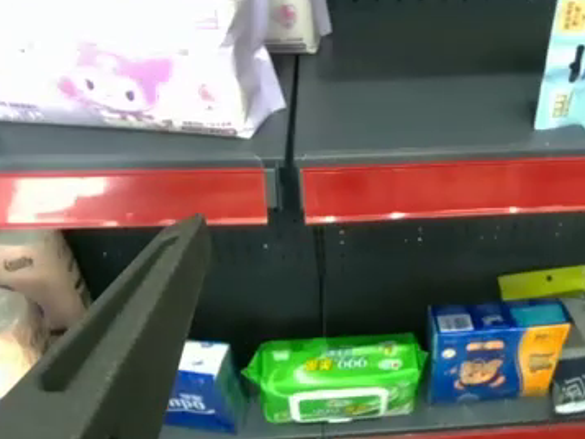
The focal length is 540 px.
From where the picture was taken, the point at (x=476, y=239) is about 74.6 centimeters away.
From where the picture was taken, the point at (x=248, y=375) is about 60.7 centimeters away.
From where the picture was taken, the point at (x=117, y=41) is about 37.0 centimeters away.
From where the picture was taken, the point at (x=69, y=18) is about 37.1 centimeters away.
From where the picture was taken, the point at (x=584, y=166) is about 36.4 centimeters away.
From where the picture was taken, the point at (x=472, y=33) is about 53.3 centimeters away.
